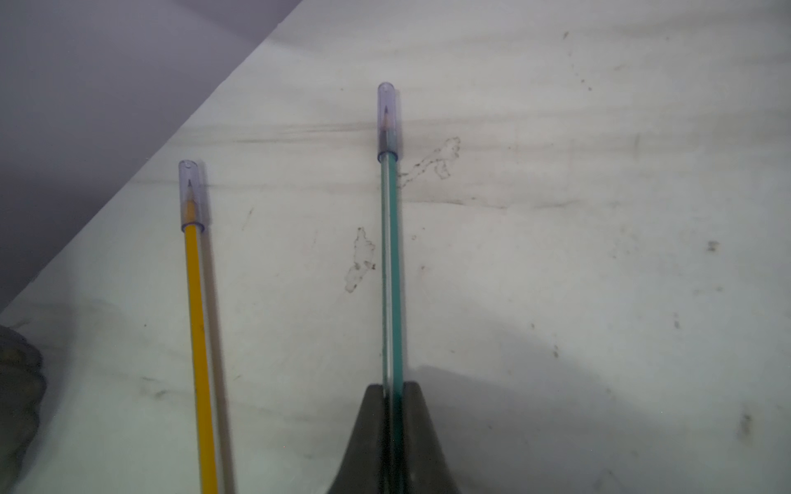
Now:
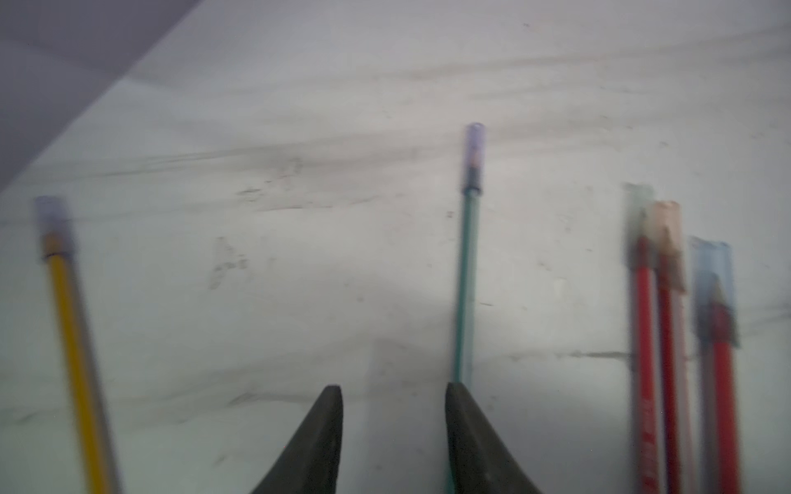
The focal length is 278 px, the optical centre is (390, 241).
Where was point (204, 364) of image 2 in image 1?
[336, 389]
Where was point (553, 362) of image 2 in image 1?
out of view
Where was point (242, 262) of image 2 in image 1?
[385, 264]
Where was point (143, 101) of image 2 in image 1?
[283, 65]
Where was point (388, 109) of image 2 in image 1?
[587, 79]
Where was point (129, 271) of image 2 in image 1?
[260, 251]
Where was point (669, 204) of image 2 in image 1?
out of view
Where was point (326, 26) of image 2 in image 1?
out of view
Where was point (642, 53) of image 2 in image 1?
out of view
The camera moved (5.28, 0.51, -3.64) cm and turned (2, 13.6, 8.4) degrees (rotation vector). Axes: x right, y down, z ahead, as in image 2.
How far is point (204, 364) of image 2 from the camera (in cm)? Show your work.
Same point in image 1: (336, 389)
Lens distortion: small, but non-square pixels can throw off triangulation
Estimated depth ≈ 13.3 cm
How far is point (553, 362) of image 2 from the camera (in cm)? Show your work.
Same point in image 1: out of view, so can't triangulate
Estimated depth ≈ 12.5 cm
